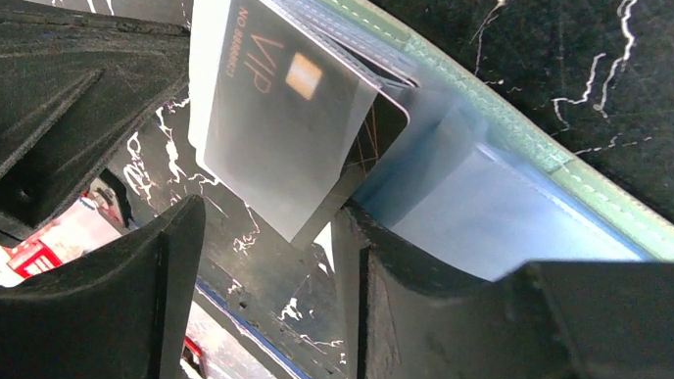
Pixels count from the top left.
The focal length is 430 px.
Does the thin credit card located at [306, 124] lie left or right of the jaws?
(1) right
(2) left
(1) right
